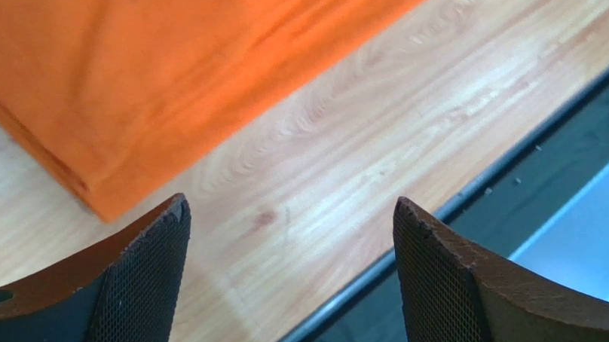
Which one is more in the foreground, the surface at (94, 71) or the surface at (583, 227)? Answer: the surface at (94, 71)
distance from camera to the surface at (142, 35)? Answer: ~0.222 m
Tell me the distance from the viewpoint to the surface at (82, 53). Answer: ~0.209 m
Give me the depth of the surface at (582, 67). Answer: ~0.465 m
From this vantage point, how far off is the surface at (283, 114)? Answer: ~0.298 m
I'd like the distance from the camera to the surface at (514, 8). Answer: ~0.372 m
